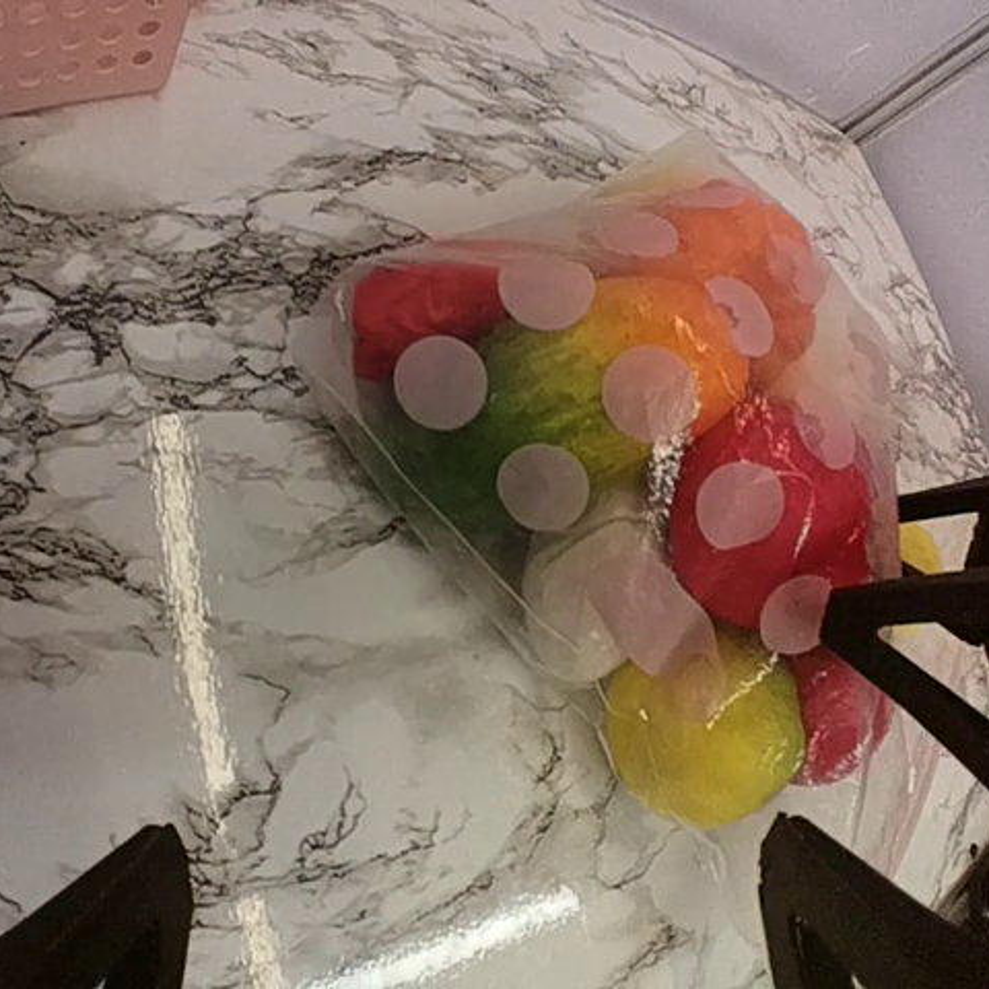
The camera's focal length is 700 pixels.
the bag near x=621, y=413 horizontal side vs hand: Right
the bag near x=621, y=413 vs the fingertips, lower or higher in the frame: Higher
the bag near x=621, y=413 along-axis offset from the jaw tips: 12.0 cm
